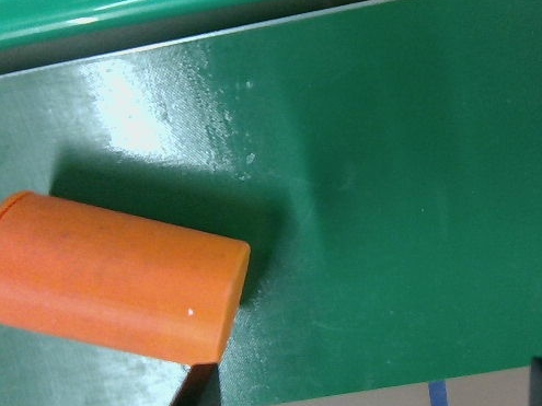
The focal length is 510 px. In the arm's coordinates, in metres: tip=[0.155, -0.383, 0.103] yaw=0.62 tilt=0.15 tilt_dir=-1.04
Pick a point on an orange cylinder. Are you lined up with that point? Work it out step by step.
Orange cylinder: at (75, 270)
Spot straight below the gripper: (365, 311)
Offset right in the picture ~ -0.092 m
Offset up in the picture ~ 0.033 m
Picture right, in the arm's axes = (cos(yaw), sin(yaw)) = (cos(0.62), sin(0.62)) = (0.814, 0.581)
Picture up, in the arm's axes = (-sin(yaw), cos(yaw)) = (-0.581, 0.814)
Move = offset right * picture right + offset up * picture up = -0.092 * (0.814, 0.581) + 0.033 * (-0.581, 0.814) = (-0.094, -0.027) m
New position = tip + move = (0.155, -0.383) + (-0.094, -0.027) = (0.061, -0.410) m
Length of the move = sqrt((-0.094)**2 + (-0.027)**2) = 0.098 m
Lined up (within 0.02 m)? 0.098 >= 0.02, so no
